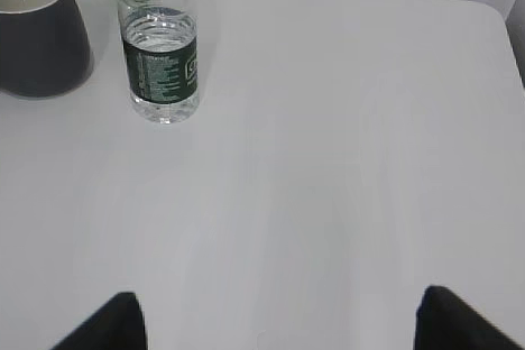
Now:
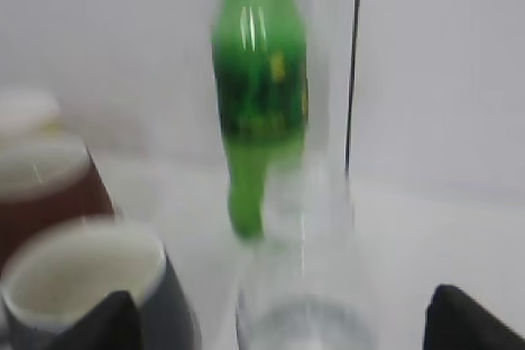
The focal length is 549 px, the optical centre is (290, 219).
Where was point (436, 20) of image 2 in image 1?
out of view
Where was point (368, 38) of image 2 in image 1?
out of view
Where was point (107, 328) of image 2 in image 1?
on the gripper
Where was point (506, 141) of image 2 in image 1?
out of view
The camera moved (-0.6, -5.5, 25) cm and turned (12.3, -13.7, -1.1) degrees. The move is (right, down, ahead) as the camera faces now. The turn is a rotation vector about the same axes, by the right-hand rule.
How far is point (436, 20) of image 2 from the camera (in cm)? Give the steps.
In image 1: out of view, so can't triangulate
Depth ≈ 37.7 cm
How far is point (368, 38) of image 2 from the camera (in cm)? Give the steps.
In image 1: out of view, so can't triangulate
Depth ≈ 39.4 cm
